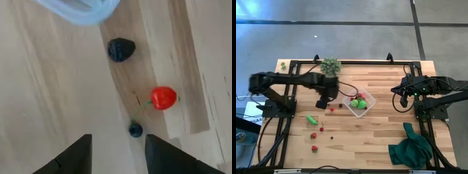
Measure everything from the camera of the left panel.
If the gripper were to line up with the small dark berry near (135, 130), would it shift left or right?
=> right
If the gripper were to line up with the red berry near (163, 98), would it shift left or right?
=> right
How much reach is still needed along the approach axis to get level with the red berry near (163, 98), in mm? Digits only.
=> 88
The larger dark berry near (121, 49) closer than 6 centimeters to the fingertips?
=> No
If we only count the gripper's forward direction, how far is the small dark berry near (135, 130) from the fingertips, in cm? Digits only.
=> 9.2
